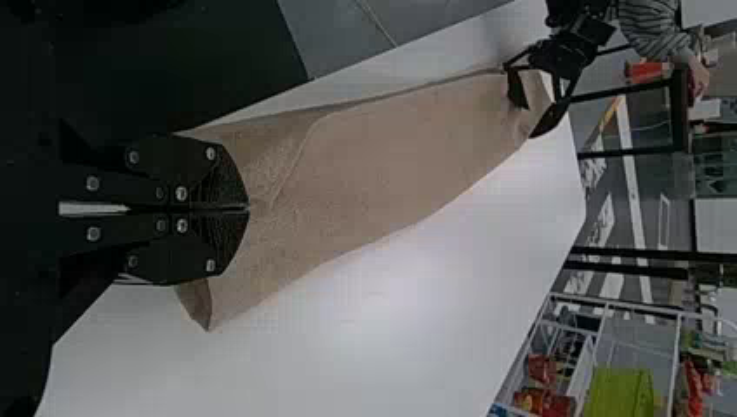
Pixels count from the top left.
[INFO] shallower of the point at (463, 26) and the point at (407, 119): The point at (407, 119)
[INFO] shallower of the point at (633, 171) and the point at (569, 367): The point at (569, 367)
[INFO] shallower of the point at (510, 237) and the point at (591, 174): The point at (510, 237)
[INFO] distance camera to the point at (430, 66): 0.548 m
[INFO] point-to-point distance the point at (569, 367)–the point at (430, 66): 2.516 m
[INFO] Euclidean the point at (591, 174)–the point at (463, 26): 3.843 m
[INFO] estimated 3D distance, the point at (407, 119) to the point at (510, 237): 0.354 m
